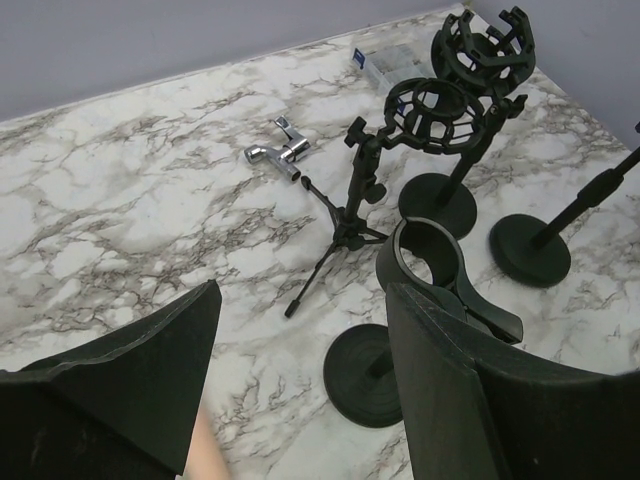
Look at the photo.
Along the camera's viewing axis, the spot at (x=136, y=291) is 0.447m out.
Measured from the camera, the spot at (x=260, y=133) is 0.583m away.
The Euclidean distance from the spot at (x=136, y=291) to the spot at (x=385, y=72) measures 0.526m.
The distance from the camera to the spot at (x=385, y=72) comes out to 0.671m.
